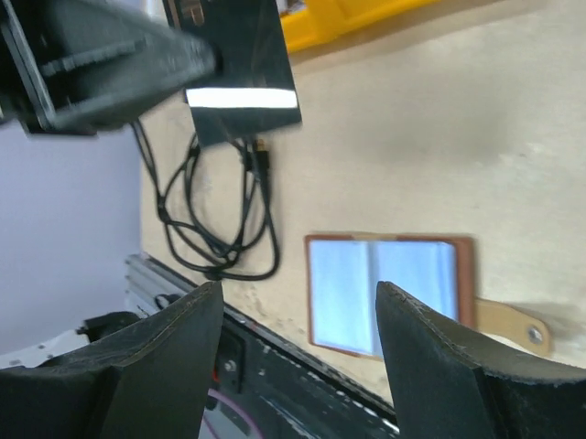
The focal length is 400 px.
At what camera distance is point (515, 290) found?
0.794 feet

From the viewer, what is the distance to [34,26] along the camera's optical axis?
0.185 metres

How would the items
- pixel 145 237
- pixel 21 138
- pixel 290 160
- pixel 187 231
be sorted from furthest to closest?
pixel 145 237, pixel 21 138, pixel 187 231, pixel 290 160

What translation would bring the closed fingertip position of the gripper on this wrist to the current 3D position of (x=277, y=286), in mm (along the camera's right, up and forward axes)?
(-17, -44, 277)

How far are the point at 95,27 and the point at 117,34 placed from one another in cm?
1.1

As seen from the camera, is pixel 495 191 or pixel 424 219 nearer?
pixel 495 191

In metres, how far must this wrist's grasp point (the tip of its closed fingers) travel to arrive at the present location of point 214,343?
0.035

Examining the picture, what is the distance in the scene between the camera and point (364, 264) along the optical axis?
1.054ft

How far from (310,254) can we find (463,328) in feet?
0.905

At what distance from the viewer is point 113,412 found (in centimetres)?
6.2

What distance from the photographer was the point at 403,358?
10.7 centimetres

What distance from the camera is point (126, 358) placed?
0.242 feet

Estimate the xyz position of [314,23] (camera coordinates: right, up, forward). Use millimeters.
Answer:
(16, 148, 300)

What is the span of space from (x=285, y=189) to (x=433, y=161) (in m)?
0.165

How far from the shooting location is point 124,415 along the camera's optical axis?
6.6 centimetres

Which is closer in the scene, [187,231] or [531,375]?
[531,375]

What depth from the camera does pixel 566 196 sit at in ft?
0.715

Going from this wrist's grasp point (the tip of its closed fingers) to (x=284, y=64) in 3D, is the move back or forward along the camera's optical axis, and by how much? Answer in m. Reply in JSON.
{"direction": "forward", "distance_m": 0.037}

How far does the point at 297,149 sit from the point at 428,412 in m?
0.322

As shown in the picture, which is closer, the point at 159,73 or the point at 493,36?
the point at 159,73

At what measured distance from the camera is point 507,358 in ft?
0.248

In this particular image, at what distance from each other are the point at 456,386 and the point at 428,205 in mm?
227

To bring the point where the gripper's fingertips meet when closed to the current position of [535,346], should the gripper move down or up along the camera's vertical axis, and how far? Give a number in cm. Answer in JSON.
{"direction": "down", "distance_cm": 4.8}

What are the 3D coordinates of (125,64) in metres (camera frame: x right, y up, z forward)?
(-0.079, 0.073, 0.190)

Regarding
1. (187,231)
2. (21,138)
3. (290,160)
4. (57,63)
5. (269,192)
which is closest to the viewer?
(57,63)

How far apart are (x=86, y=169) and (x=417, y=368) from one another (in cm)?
70.7

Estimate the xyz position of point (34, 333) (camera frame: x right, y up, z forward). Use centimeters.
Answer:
(-43.8, -19.3, 67.5)
